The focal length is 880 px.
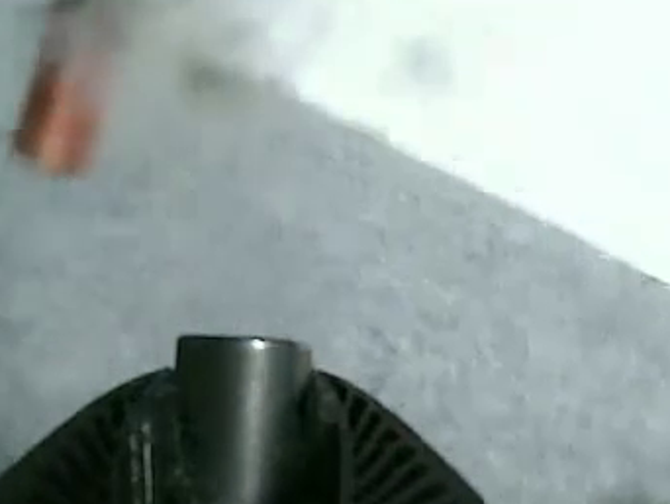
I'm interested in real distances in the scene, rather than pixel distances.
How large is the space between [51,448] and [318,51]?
1.356 ft

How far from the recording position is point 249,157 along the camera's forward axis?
434 millimetres

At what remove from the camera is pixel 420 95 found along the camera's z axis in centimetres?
47.7

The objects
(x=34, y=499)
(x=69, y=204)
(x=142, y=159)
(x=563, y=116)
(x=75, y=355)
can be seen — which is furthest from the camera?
(x=563, y=116)

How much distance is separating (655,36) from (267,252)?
8.15 inches

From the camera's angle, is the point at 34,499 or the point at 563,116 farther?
the point at 563,116

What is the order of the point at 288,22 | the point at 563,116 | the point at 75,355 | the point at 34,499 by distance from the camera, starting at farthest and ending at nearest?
the point at 288,22 → the point at 563,116 → the point at 75,355 → the point at 34,499

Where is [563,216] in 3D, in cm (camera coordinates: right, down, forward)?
(12.0, -1.9, 47.2)

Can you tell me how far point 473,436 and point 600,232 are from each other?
0.187m

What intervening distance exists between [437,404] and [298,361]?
0.220 meters

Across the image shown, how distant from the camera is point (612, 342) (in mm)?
401

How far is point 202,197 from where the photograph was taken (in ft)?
1.288

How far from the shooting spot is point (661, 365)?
398mm

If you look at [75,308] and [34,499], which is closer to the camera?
[34,499]

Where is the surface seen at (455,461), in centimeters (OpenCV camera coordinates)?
(4.1, 7.1, 30.7)

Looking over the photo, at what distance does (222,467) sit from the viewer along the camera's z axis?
0.111 meters

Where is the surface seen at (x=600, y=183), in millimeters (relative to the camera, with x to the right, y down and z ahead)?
(134, -35, 456)

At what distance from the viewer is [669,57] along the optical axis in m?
0.418

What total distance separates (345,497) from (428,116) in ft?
1.300

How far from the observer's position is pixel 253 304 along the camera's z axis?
1.122 ft

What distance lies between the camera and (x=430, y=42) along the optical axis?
1.518 feet

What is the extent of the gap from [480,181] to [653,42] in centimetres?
11.2
